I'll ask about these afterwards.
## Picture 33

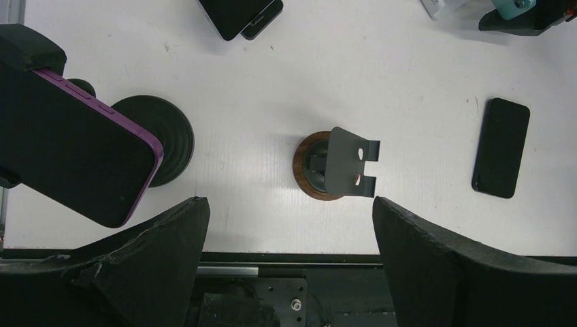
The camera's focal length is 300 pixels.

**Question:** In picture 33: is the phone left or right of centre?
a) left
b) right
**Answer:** b) right

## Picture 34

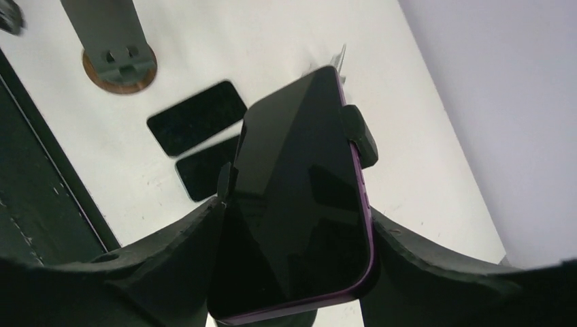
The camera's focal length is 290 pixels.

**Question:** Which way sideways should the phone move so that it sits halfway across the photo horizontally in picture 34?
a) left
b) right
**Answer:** b) right

